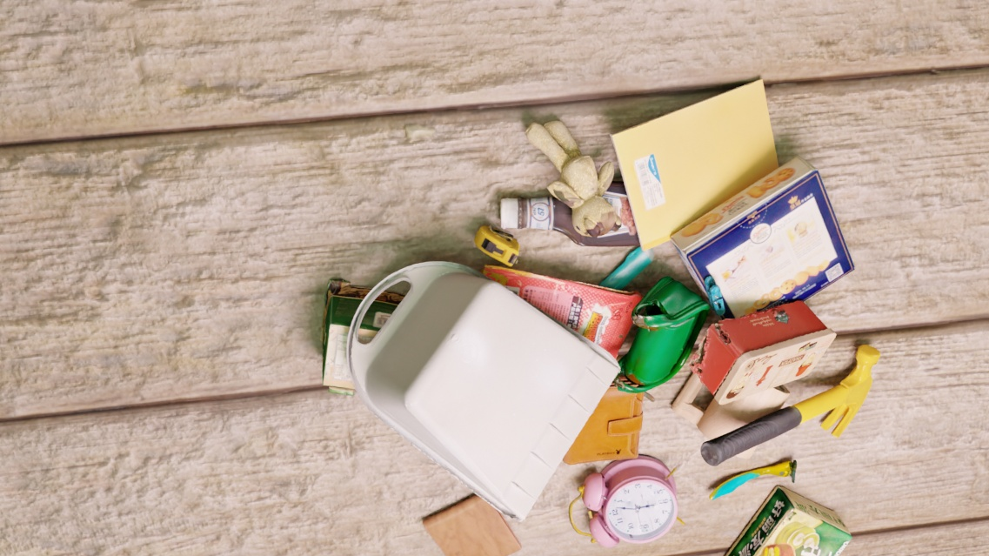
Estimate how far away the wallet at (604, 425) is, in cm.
106.8
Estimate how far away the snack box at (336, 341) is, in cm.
96.3
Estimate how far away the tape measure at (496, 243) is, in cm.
96.2
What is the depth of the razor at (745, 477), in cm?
113.5
